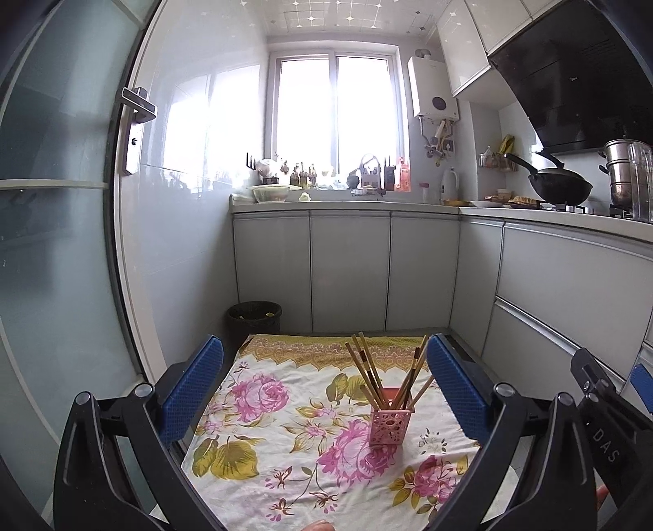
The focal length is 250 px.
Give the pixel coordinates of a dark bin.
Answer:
(254, 317)

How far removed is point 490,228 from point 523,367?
605mm

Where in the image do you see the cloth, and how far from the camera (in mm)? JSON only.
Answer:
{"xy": [286, 413], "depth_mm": 486}

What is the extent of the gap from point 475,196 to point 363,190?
771 mm

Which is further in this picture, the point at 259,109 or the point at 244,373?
the point at 259,109

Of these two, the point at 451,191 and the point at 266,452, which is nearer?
the point at 266,452

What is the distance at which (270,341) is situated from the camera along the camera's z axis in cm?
78.5

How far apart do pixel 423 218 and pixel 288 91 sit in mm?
1520

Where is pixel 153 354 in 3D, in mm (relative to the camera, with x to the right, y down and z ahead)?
(-357, 180, 407)

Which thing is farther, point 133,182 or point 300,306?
point 300,306

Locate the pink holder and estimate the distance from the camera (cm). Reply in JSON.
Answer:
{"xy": [390, 427], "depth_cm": 38.2}

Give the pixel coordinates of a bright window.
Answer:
(337, 110)

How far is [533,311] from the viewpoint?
2.156 ft

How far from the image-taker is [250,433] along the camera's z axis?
415 millimetres

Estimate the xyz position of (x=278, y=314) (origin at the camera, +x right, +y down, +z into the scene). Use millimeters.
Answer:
(-215, 209, 1100)

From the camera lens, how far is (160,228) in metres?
0.605

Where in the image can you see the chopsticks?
[369,376]

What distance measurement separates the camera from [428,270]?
127.6cm

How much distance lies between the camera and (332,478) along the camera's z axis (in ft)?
1.045

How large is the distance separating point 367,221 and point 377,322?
54.9 cm

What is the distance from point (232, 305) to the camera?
1203 mm

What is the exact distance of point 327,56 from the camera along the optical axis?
1585 mm
